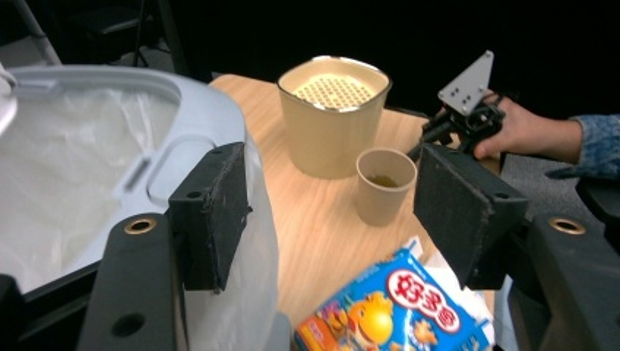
**Question:** Check whether the width of the beige container seen at column 334, row 89 is under 20 cm.
**Answer:** Yes.

